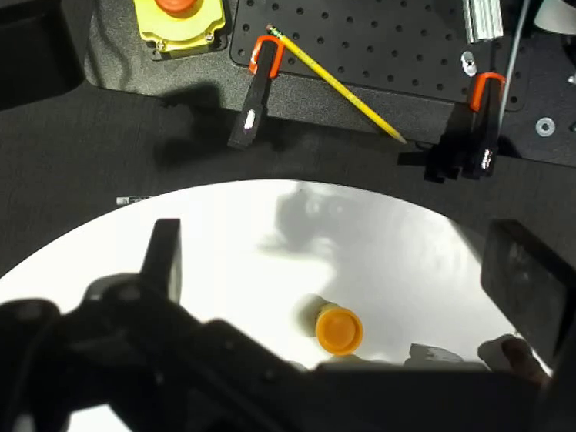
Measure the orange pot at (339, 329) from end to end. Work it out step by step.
Physical size: about 5.2 cm
Edge pixels: (315, 322), (361, 339)
Apparent size = sqrt((361 - 315)^2 + (339 - 322)^2) = 49 px
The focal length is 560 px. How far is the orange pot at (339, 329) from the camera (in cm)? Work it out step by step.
Distance from the camera = focal length * physical size / apparent size = 560 * 5.2 / 49 = 59.4 cm
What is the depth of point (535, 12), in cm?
58.7
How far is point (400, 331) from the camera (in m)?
0.662
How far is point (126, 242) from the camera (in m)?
0.662
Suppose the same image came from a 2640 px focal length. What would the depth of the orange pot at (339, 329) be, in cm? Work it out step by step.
Distance from the camera = focal length * physical size / apparent size = 2640 * 5.2 / 49 = 280.2 cm
